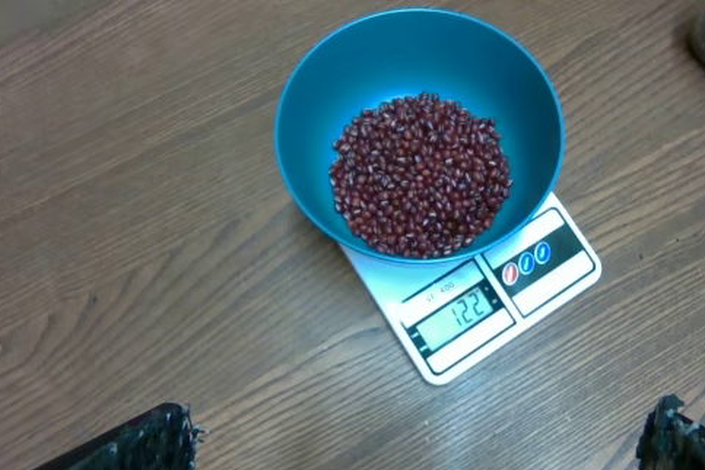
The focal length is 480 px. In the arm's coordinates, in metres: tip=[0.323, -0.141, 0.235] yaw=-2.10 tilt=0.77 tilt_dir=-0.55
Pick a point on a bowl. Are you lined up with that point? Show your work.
Bowl: at (394, 60)
Spot straight below the gripper: (414, 422)
Error right in the image ≈ -0.016 m
Error up in the image ≈ 0.237 m
Image right, in the arm's axes = (cos(yaw), sin(yaw)) = (cos(-2.10), sin(-2.10)) = (-0.505, -0.863)
Image up, in the arm's axes = (-sin(yaw), cos(yaw)) = (0.863, -0.505)
Move = error right × image right + error up × image up = -0.016 × (-0.505, -0.863) + 0.237 × (0.863, -0.505) = (0.213, -0.106) m
New position = tip + move = (0.323, -0.141) + (0.213, -0.106) = (0.536, -0.247) m
Length of the move = √(0.213² + (-0.106)²) = 0.238 m
Lined up (within 0.02 m)? 0.238 ≥ 0.02, so no
